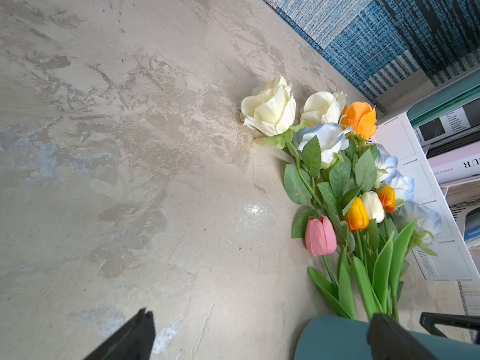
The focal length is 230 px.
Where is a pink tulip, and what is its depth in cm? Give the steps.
Pixel: (321, 237)
Endpoints: (305, 237), (335, 234)
Size in pixels = sqrt((335 - 305)^2 + (237 - 234)^2) = 30 px
Actual size ≈ 3.5 cm
Distance from the camera = focal length * actual size / size in pixels = 230 * 3.5 / 30 = 26.8 cm
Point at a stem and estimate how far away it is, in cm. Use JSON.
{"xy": [326, 262], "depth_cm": 29.5}
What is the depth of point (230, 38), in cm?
30.6
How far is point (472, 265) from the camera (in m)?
0.418
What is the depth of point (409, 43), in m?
0.471
